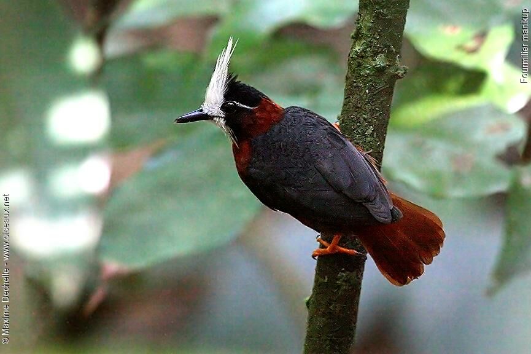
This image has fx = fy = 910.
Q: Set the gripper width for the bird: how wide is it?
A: 4.1 cm
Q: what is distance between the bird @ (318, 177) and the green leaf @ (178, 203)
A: 20.5 cm
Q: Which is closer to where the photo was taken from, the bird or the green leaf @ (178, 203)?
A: the bird
